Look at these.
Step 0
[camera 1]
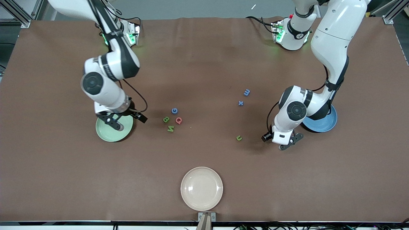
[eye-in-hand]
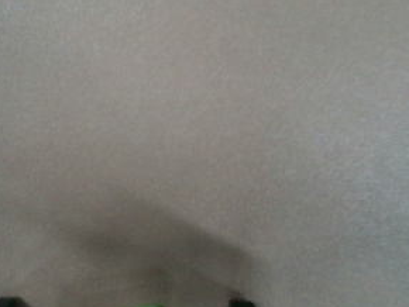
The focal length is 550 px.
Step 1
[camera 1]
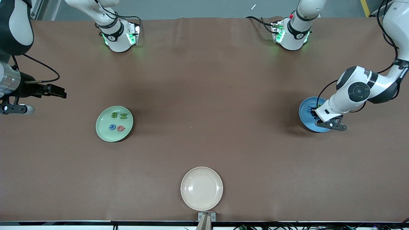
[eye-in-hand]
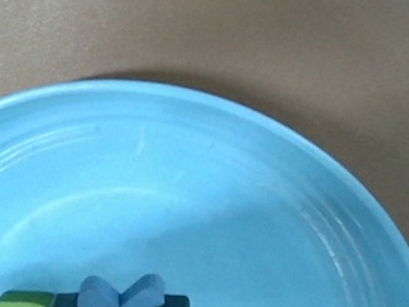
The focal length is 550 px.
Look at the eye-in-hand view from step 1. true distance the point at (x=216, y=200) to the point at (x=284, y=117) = 35 mm
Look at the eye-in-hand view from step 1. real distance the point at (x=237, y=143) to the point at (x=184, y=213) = 32 mm
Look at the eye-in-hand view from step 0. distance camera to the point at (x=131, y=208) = 149 mm
